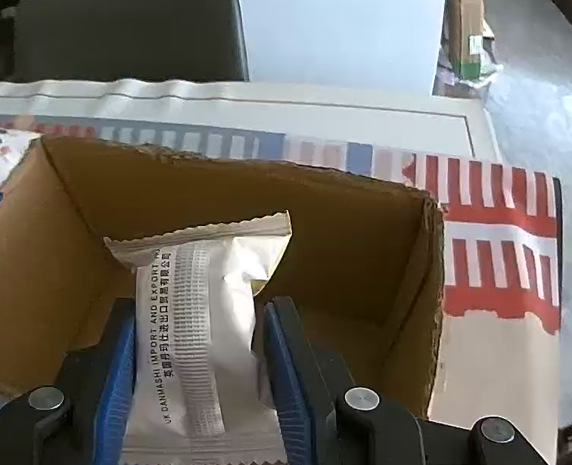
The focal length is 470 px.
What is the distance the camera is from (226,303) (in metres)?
0.111

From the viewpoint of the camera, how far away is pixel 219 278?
11.3 centimetres

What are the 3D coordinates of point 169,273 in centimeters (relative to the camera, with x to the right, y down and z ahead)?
(-2.9, 1.0, 11.3)

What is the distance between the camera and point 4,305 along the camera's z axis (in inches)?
9.56

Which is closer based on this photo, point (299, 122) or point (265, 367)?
point (265, 367)

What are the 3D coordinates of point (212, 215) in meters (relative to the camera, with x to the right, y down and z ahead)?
(-0.042, -0.010, 0.270)

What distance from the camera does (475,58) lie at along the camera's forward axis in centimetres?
129.8

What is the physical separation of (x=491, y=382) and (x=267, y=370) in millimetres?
268

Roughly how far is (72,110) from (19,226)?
0.338m

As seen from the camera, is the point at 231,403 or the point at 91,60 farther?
the point at 91,60

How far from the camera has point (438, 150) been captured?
469mm

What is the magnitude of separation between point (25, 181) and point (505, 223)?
1.288 ft

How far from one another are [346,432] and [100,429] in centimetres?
4.2

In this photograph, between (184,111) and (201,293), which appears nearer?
(201,293)

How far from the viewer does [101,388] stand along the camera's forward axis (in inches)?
3.08

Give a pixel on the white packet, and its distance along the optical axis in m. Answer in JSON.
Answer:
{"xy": [195, 330], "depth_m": 0.107}

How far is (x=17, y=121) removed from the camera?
1.637 ft

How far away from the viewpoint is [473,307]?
35.0 cm
